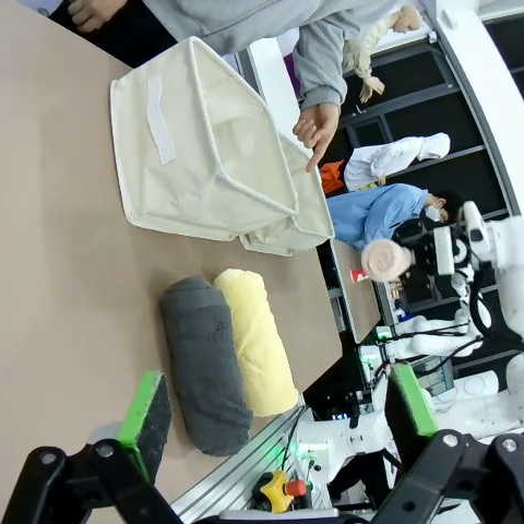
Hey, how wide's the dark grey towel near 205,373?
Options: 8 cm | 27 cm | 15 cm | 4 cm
8 cm
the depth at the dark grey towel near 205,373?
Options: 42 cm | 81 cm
42 cm
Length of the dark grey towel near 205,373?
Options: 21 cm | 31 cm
21 cm
